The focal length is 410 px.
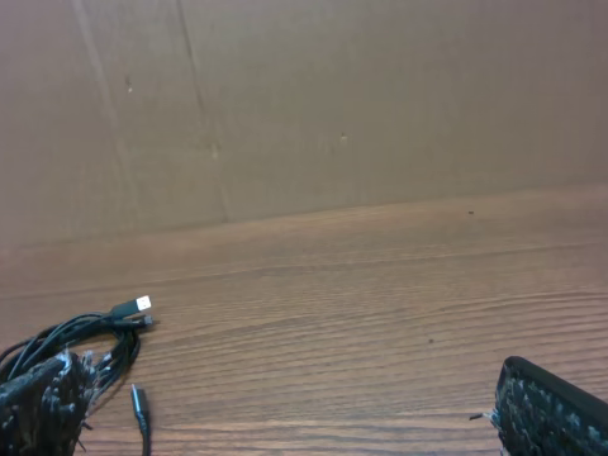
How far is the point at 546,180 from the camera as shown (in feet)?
2.010

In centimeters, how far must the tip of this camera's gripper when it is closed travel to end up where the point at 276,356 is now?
28.8

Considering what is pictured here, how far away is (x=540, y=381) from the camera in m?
0.080

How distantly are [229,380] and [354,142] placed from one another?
15.04 inches

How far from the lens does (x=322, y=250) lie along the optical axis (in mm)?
536

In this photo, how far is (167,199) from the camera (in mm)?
652

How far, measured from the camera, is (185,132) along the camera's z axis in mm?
604

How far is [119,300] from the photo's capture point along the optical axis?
493 mm

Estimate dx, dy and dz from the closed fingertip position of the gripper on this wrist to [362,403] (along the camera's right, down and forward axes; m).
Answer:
(0.046, 0.099, 0.217)

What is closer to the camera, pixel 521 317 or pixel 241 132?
pixel 521 317

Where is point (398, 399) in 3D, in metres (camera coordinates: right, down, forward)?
(0.071, 0.130, 0.311)

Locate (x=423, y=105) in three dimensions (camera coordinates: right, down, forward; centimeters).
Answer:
(16.7, -17.1, 57.4)

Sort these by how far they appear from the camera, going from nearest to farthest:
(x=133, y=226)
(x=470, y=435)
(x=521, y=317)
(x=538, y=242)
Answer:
(x=470, y=435) → (x=521, y=317) → (x=538, y=242) → (x=133, y=226)

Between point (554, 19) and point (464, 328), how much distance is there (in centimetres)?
42.5

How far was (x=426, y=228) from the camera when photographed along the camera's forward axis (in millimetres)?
549

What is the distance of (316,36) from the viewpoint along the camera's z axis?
54.1 centimetres

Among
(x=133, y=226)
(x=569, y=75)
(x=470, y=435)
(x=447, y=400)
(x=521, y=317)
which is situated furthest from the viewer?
(x=133, y=226)

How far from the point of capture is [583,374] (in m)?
0.307

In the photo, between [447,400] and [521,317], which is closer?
[447,400]

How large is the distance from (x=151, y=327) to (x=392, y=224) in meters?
0.334

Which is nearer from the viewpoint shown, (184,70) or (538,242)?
(538,242)

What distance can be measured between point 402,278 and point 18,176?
61.2 centimetres

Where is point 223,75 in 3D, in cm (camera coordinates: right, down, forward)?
(-11.2, -21.3, 56.8)

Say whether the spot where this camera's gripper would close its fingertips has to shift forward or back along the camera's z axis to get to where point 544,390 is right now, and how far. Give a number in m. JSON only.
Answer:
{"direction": "back", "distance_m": 0.017}

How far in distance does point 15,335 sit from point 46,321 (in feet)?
0.105

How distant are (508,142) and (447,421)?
44.4cm

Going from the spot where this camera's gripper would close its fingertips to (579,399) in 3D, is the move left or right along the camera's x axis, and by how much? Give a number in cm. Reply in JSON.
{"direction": "right", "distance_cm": 5.0}
